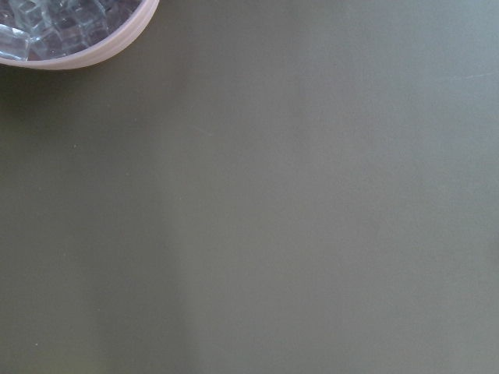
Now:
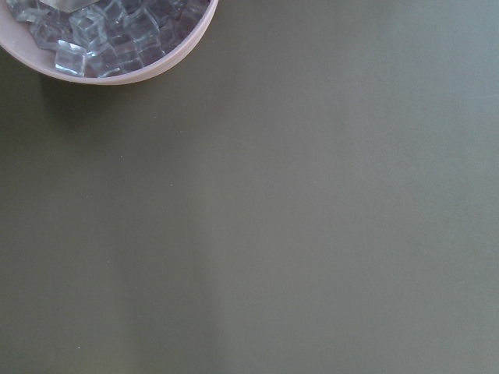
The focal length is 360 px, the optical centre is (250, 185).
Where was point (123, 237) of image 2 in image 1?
[79, 229]
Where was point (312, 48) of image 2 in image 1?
[266, 33]
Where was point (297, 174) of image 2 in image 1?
[255, 160]
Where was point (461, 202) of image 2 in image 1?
[418, 183]
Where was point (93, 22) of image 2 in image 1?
[35, 5]
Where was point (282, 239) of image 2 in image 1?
[242, 226]
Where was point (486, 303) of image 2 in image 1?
[444, 282]
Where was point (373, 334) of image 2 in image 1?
[336, 317]
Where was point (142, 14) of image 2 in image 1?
out of view
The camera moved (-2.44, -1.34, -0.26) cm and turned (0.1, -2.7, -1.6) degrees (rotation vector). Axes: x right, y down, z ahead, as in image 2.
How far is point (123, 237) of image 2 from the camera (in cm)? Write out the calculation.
In image 1: (79, 229)
Lens distortion: small
Without the rotation = (79, 229) rotated by (-0.1, 2.7, 1.6) degrees = (98, 224)
Disparity in x = 98 - 123 = -25 px
Pixels from centre = 98 - 250 = -152 px
Depth = (focal length * move right - pixels from centre * move ahead) / disparity = (360 * (-2.44) - (-152) * (-0.26)) / (-25) = (-878.4 - 39.52) / (-25) = -917.92 / (-25) = 36.7 cm
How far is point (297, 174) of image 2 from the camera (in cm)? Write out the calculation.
In image 1: (255, 160)
Lens distortion: small
Without the rotation = (255, 160) rotated by (-0.1, 2.7, 1.6) degrees = (273, 161)
Disparity in x = 273 - 297 = -24 px
Pixels from centre = 273 - 250 = 23 px
Depth = (focal length * move right - pixels from centre * move ahead) / disparity = (360 * (-2.44) - 23 * (-0.26)) / (-24) = (-878.4 - (-5.98)) / (-24) = -872.42 / (-24) = 36.4 cm
